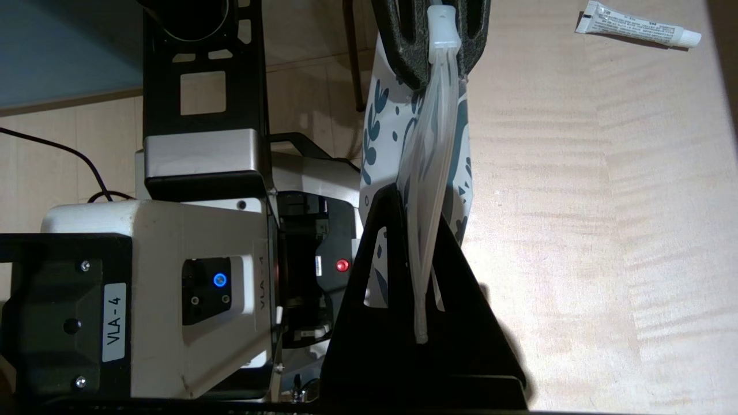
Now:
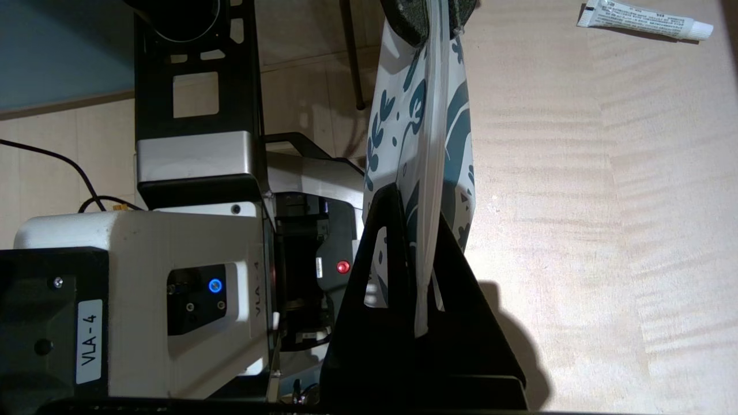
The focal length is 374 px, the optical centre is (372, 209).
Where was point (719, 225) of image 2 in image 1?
[706, 220]
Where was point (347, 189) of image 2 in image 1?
[347, 189]
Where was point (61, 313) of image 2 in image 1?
[88, 294]
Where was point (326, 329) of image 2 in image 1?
[324, 328]
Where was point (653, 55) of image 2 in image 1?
[646, 61]
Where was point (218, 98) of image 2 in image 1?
[226, 97]
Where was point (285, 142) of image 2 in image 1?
[286, 142]
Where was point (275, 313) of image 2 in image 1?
[279, 308]
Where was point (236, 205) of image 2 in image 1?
[242, 201]
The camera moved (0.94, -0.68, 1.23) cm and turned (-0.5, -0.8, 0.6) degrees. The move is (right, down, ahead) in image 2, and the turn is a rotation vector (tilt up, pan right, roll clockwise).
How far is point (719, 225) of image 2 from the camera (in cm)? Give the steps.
In image 1: (706, 220)
Lens distortion: small
Without the rotation = (706, 220) rotated by (0.5, 0.8, -0.6) degrees = (716, 213)
Parallax in y = 213 - 225 = -12 px
Pixels from centre = 213 - 209 = 4 px
Depth = (focal length * move down - pixels from centre * move ahead) / parallax = (374 * (-0.68) - 4 * 1.23) / (-12) = (-254.32 - 4.92) / (-12) = -259.24 / (-12) = 21.6 cm
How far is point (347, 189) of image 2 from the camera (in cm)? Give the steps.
In image 1: (347, 189)
Lens distortion: small
Without the rotation = (347, 189) rotated by (0.5, 0.8, -0.6) degrees = (352, 186)
Parallax in x = 352 - 347 = 5 px, too small to triangulate
Depth by eye ~ 77.3 cm
